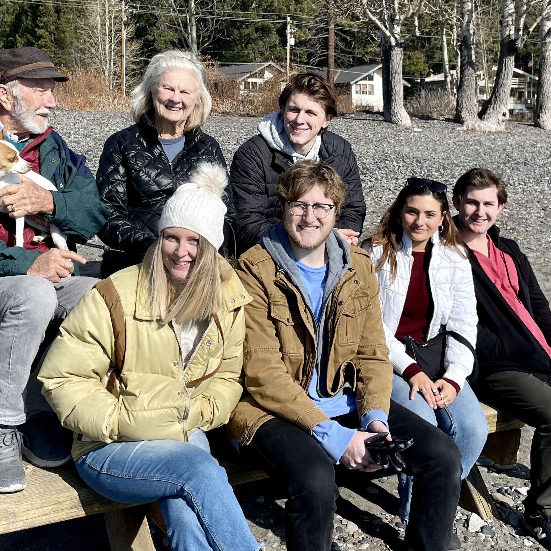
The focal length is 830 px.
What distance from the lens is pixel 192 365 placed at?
128 inches

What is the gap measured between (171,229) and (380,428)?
1191mm

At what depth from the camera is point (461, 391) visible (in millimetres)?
4020

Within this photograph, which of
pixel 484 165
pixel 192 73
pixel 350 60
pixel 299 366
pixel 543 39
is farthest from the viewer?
pixel 350 60

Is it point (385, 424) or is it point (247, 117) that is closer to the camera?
point (385, 424)

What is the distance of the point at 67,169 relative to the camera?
3.96 m

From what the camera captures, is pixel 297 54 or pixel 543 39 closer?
pixel 543 39

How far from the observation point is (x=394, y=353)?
3965 millimetres

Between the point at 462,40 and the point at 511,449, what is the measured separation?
24.9 meters

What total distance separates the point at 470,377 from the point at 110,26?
157 ft

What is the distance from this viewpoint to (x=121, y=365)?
3.15 m

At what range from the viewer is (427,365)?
4044mm

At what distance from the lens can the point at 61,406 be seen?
3.02 meters

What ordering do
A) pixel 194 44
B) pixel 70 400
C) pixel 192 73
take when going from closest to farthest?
pixel 70 400 → pixel 192 73 → pixel 194 44

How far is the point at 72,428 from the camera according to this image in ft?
10.0

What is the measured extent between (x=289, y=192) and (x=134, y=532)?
1.56 m

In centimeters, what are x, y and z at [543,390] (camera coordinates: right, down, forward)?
(131, 56, 410)

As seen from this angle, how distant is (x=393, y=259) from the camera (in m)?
4.10

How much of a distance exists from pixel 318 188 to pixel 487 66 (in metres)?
56.4

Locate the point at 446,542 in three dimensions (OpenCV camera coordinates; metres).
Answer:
(0.69, 1.08, 3.35)

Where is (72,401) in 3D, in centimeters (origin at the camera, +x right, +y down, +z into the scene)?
(-74, 46, 301)

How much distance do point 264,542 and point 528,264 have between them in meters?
2.01
